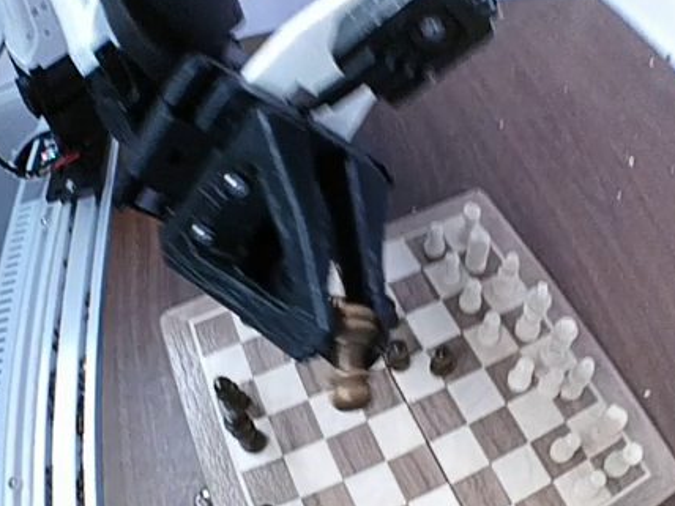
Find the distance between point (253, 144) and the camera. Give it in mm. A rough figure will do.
Approx. 163 millimeters
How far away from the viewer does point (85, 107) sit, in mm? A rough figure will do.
Approx. 525 millimeters
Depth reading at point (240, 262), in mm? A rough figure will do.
Approx. 174 millimeters
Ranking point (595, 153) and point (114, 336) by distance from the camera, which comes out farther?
Point (595, 153)
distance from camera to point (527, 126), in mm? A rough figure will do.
Approx. 526 millimeters
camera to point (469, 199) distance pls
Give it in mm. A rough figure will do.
Approx. 443 millimeters
